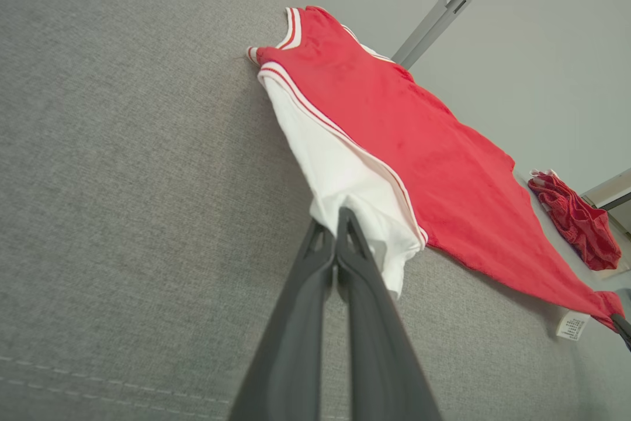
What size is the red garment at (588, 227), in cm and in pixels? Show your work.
Physical size ≈ 18.7 cm
Edges: (542, 172), (617, 263)
Size in pixels = √((617 − 542)² + (263 − 172)²) = 118 px
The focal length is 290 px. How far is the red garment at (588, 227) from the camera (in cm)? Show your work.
Depth = focal length × physical size / size in pixels = 290 × 18.7 / 118 = 46.0 cm
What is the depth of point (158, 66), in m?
0.164
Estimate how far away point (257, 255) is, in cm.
14.8
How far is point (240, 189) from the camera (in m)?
0.157
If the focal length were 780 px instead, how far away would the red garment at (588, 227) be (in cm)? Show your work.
Depth = focal length × physical size / size in pixels = 780 × 18.7 / 118 = 123.6 cm
